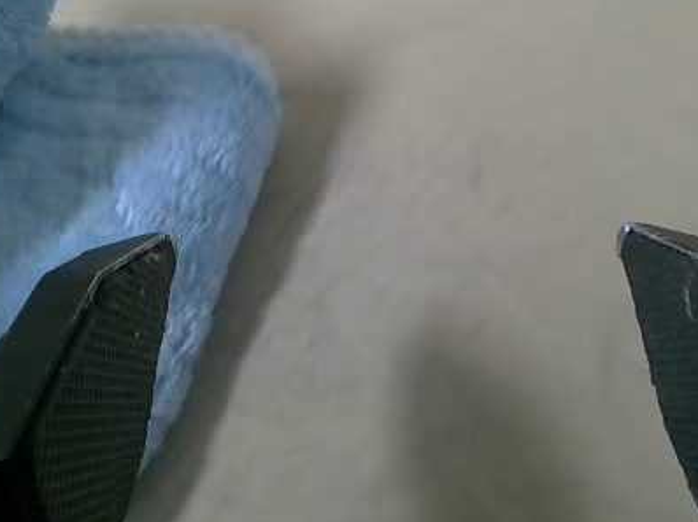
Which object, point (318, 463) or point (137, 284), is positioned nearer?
point (137, 284)

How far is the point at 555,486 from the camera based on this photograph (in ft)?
0.386

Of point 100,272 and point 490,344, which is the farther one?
point 490,344

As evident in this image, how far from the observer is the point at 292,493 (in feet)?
0.418

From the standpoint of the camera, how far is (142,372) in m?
0.088

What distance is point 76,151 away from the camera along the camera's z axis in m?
0.150

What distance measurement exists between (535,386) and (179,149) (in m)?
0.087

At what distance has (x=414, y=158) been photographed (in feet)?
0.530

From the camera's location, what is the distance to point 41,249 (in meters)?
0.139

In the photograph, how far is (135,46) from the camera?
0.161 metres

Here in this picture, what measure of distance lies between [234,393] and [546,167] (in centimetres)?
8.2

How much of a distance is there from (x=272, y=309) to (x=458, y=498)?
53mm

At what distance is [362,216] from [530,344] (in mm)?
46

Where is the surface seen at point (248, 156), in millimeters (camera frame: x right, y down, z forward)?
(-22, -23, 150)

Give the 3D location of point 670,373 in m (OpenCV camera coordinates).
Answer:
(0.041, 0.014, 0.089)

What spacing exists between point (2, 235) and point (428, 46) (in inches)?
4.47

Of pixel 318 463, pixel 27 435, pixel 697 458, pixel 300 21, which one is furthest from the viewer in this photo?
pixel 300 21

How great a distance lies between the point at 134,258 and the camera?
0.278 feet

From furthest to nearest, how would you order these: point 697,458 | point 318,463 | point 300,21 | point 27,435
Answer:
point 300,21 → point 318,463 → point 697,458 → point 27,435

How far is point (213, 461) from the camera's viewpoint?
0.435ft

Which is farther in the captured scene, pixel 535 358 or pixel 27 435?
pixel 535 358

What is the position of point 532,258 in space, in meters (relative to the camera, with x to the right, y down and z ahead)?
(0.037, -0.001, 0.142)

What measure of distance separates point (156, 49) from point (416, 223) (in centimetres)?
7.4
